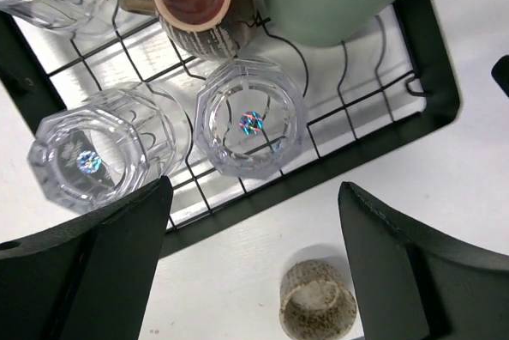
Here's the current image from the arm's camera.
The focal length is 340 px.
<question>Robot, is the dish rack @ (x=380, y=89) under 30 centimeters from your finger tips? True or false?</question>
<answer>True.</answer>
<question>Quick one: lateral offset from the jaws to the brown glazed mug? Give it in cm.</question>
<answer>3.0 to the left</answer>
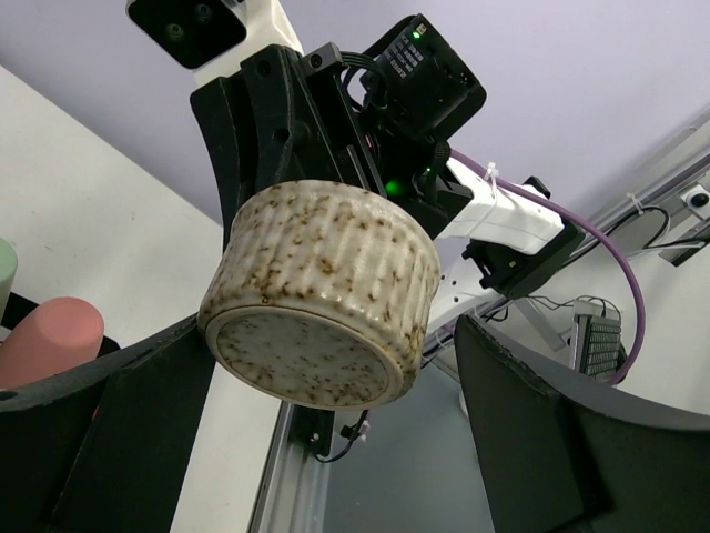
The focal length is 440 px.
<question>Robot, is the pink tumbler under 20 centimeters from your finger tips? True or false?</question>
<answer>False.</answer>
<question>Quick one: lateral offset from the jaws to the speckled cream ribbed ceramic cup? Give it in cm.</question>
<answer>0.3 to the left</answer>
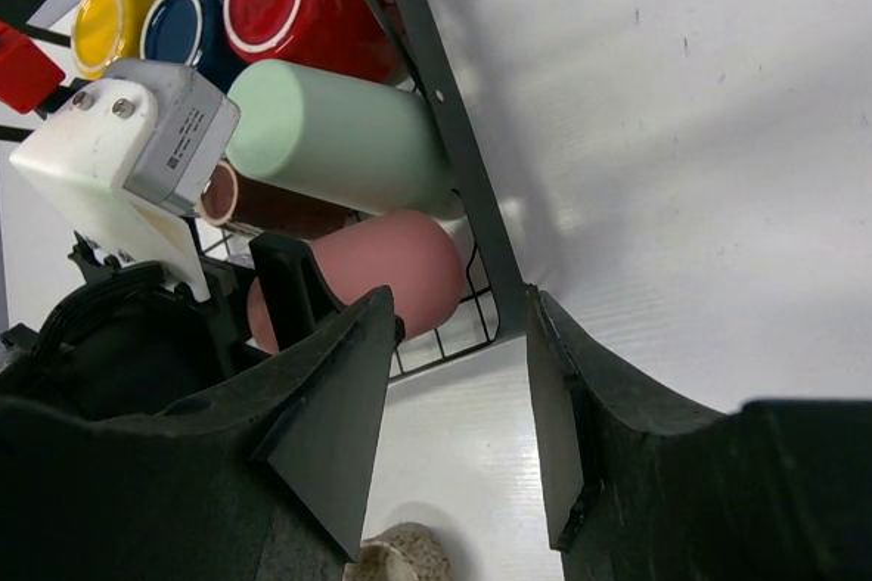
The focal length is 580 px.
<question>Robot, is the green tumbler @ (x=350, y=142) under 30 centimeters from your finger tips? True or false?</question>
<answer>True.</answer>
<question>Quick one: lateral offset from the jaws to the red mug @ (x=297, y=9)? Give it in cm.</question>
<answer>10.2 to the left</answer>
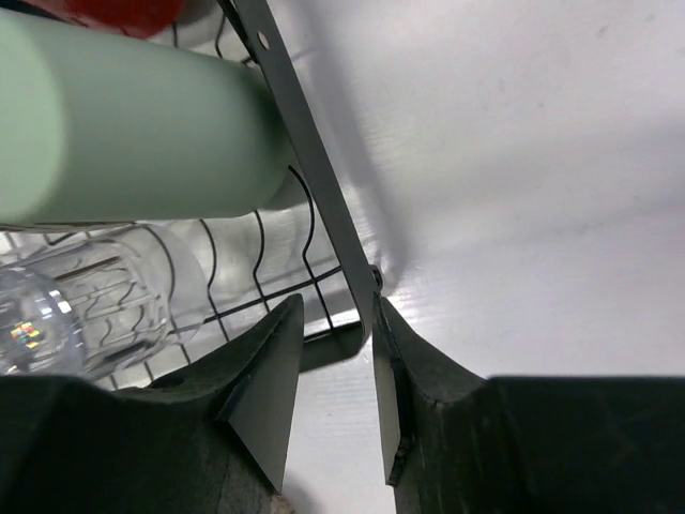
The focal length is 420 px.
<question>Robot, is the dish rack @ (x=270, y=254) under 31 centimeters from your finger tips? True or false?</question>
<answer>True.</answer>
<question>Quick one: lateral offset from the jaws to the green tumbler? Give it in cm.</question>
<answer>6.6 to the left</answer>
